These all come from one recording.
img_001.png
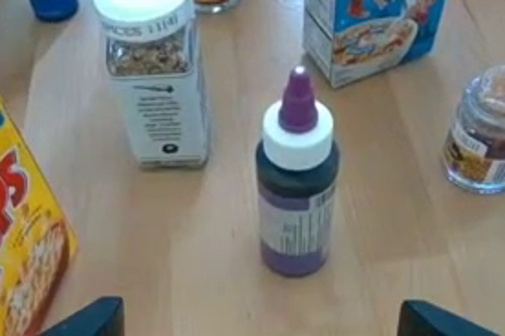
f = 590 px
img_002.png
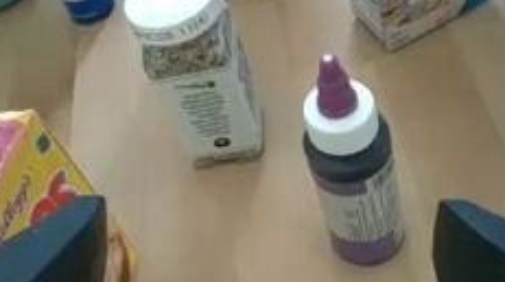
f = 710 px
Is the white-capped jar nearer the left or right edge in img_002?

Left.

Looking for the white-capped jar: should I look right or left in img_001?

Left.

